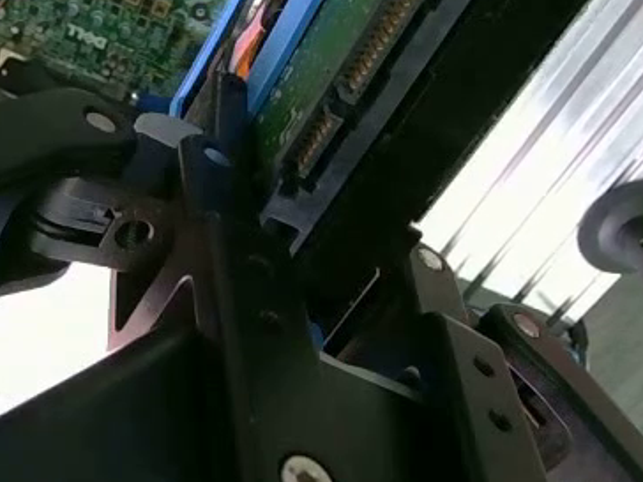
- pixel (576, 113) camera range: 51.0 cm
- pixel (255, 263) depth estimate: 9.2 cm
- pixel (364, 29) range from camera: 10.7 cm
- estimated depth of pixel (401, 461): 8.5 cm
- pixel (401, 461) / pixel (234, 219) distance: 3.8 cm
